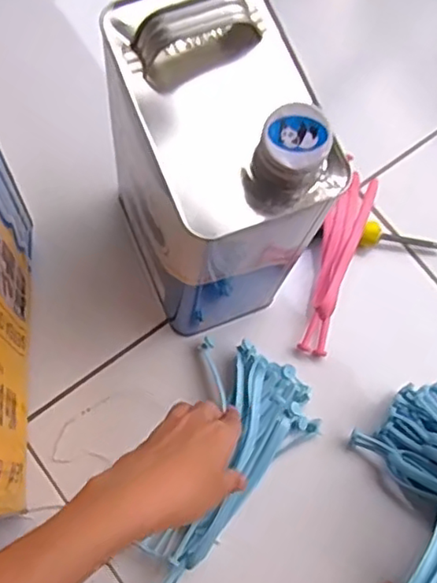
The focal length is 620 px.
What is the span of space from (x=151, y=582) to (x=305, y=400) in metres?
0.20

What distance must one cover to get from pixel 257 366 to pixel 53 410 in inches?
7.33

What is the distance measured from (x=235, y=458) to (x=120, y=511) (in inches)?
8.72

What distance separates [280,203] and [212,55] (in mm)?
119

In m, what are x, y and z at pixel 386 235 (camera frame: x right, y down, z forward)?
(0.160, -0.053, 0.617)

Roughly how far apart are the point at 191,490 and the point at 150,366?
9.13 inches

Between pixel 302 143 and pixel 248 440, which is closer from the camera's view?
pixel 302 143

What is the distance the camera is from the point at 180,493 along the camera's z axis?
0.34 m

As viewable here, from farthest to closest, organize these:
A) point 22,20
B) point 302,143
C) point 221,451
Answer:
point 22,20
point 221,451
point 302,143

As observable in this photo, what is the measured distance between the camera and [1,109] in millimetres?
729

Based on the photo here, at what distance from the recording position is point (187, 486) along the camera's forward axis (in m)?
0.34

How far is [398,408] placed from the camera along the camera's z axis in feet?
1.81

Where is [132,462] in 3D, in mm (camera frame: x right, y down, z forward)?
(-49, 98, 351)

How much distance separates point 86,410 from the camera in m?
0.55

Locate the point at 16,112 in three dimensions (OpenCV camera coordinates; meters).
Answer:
(-0.239, -0.212, 0.738)

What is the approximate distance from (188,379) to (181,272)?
16.4 cm

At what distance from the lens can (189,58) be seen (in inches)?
16.31

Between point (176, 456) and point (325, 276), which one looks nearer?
point (176, 456)

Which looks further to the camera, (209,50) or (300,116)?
(209,50)

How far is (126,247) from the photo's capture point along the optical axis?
2.019 ft

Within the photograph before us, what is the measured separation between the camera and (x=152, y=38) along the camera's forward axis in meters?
0.38

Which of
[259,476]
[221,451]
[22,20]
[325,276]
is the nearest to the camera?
[221,451]

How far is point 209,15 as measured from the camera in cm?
37.6
